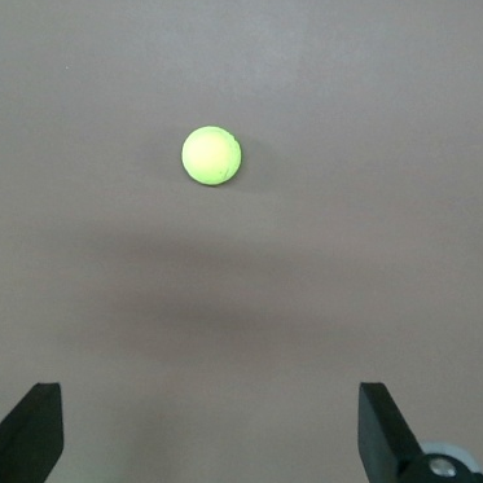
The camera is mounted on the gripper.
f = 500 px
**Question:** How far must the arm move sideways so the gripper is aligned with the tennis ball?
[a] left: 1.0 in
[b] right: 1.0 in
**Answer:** a

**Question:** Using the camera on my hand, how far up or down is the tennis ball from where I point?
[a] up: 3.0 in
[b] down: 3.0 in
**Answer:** a

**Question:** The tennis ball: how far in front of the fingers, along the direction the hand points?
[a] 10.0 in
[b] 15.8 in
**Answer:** b

